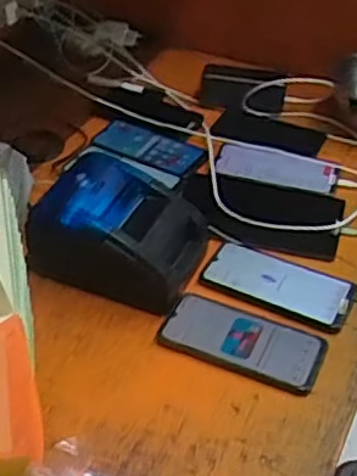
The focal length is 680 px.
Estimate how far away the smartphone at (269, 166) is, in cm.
95.7
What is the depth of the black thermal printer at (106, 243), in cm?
79.2
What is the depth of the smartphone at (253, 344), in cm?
73.1
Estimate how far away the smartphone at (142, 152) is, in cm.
98.4
